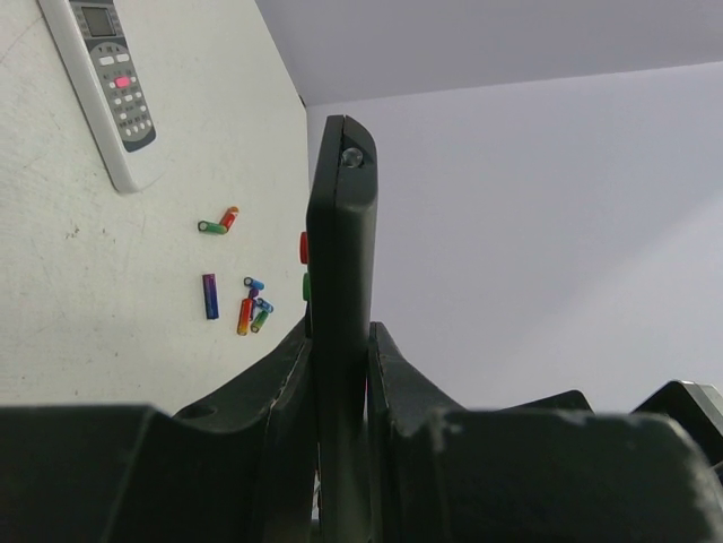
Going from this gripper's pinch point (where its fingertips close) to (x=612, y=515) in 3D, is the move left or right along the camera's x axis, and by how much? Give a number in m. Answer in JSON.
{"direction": "right", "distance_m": 0.022}

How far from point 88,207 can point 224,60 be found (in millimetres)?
311

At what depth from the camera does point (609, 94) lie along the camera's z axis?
90.0 centimetres

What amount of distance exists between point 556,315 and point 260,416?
34.17 inches

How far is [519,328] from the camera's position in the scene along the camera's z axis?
0.847 meters

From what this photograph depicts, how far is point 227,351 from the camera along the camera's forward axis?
1.495ft

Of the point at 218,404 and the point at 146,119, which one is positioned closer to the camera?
the point at 218,404

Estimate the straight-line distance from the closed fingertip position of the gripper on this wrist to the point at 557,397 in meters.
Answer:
0.159

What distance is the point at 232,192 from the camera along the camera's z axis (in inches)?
19.76

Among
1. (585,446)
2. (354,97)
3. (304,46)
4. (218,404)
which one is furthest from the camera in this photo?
(354,97)

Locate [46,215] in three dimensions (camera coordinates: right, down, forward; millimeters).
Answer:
(-169, -33, 237)

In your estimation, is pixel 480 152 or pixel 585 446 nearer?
pixel 585 446

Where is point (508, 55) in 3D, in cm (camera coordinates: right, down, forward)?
(28.2, -41.5, 82.9)

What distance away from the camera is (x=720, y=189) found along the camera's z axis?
84.4 cm

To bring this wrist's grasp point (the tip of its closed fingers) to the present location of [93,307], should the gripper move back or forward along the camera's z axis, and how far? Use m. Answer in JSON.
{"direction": "forward", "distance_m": 0.118}

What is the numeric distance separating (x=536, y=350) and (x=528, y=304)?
0.086 m

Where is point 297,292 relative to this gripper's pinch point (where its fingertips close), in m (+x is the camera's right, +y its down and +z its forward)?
(-0.099, 0.010, 0.607)

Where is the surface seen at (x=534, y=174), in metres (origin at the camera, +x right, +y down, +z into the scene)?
(0.354, -0.205, 0.892)

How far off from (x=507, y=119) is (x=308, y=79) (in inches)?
16.36

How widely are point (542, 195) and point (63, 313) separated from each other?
851mm

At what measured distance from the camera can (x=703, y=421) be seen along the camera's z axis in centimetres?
20.8

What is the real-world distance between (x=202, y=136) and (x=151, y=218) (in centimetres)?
13.6

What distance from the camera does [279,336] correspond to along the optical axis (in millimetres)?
635

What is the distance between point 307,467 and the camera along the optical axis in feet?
0.333

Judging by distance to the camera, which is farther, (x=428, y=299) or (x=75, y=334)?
(x=428, y=299)

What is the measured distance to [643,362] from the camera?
31.88 inches

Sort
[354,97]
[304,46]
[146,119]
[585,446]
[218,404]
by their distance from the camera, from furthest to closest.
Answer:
[354,97] → [304,46] → [146,119] → [218,404] → [585,446]
